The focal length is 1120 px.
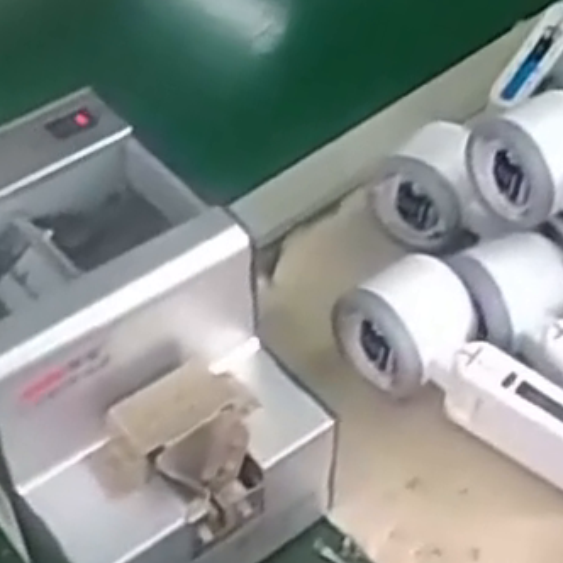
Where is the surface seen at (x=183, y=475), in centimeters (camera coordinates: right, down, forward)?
(-3.8, 7.5, 43.3)

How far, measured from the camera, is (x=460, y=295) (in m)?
0.544

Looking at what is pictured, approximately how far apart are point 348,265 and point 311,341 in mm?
59

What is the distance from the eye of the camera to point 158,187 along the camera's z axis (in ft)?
1.577

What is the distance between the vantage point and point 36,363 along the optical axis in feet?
1.336

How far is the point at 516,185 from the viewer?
0.560m

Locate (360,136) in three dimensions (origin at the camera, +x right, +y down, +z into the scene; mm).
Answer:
(48, -88, 684)

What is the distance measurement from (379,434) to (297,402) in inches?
3.71

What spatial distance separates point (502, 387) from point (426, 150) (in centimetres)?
15.9

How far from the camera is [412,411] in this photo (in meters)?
0.551

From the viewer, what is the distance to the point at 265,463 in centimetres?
44.6

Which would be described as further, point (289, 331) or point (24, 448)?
point (289, 331)

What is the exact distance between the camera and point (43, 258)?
0.457m

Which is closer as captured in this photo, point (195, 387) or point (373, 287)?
point (195, 387)

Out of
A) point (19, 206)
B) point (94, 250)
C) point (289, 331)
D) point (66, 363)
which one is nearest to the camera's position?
point (66, 363)

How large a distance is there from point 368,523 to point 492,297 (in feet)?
0.415

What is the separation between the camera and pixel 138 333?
43.4 centimetres

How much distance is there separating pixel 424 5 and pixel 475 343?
795 mm

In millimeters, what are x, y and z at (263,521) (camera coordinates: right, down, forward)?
(-7, 102, 473)

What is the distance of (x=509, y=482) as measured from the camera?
52.9 cm

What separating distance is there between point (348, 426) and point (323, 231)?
5.19 inches

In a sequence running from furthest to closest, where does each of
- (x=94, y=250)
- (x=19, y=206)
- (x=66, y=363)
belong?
(x=94, y=250), (x=19, y=206), (x=66, y=363)

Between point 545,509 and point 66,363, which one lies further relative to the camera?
point 545,509
